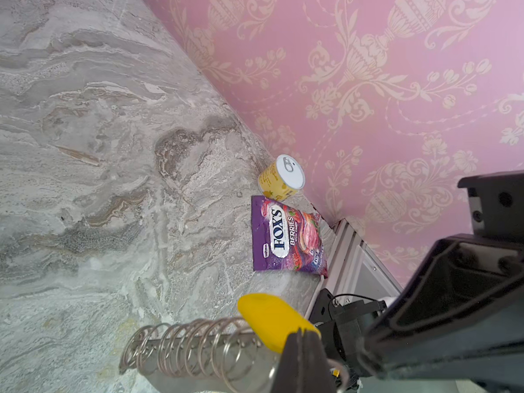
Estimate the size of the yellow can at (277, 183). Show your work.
Real span ~ 9.2 cm
Edges: (266, 196), (298, 163)
Span in pixels = sqrt((298 - 266)**2 + (196 - 163)**2) = 46 px
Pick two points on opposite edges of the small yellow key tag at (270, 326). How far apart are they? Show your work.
Real span ~ 1.9 cm
Edges: (260, 339), (289, 304)
Span in pixels = sqrt((289 - 260)**2 + (339 - 304)**2) = 45 px
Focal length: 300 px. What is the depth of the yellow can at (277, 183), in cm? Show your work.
Depth = focal length * real span / span in pixels = 300 * 9.2 / 46 = 60.0 cm
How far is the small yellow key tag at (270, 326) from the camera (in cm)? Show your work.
Depth = focal length * real span / span in pixels = 300 * 1.9 / 45 = 12.7 cm
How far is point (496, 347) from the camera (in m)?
0.100
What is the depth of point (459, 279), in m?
0.138
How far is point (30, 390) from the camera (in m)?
0.265
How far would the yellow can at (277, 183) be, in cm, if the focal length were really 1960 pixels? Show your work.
Depth = focal length * real span / span in pixels = 1960 * 9.2 / 46 = 392.0 cm
